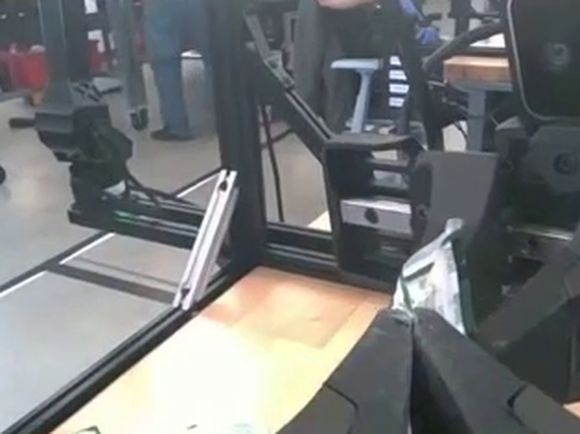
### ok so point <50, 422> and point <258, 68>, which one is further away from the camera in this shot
Point <258, 68>.

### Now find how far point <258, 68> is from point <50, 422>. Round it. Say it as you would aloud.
Thirty-six centimetres.

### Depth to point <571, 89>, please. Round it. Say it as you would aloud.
Eighteen centimetres.

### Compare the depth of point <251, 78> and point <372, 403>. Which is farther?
Point <251, 78>.

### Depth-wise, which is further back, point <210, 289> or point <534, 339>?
Point <210, 289>.

